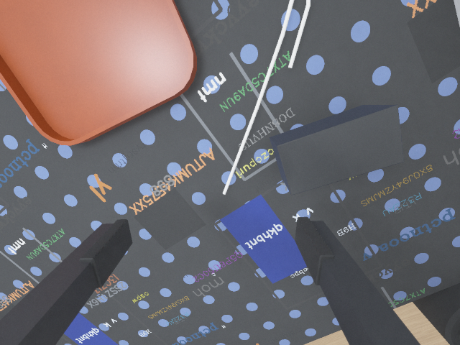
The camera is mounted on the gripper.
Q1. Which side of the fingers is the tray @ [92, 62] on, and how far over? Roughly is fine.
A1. left: 4 inches

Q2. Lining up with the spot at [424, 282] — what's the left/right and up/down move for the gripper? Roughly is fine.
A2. right: 8 inches and down: 5 inches

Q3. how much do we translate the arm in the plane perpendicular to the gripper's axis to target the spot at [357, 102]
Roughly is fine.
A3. right: 4 inches and up: 3 inches

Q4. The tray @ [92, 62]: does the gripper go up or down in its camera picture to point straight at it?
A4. up

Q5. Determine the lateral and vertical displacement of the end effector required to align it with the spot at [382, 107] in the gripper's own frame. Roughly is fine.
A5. right: 4 inches and up: 2 inches

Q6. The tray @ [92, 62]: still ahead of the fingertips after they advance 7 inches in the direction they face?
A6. no

